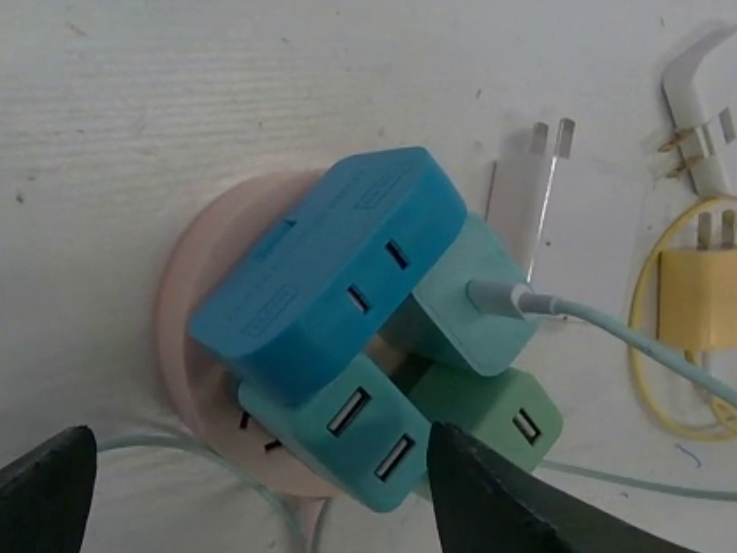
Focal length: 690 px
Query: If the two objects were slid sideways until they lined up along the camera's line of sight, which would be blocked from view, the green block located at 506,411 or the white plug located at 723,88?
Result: The white plug
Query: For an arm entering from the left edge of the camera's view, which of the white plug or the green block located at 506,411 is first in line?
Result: The green block
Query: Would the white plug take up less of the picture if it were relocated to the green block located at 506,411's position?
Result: No
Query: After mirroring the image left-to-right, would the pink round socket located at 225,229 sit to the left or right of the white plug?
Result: Right
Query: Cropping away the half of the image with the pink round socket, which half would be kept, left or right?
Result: Right
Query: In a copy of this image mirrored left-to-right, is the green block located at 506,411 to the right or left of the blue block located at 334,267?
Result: Left
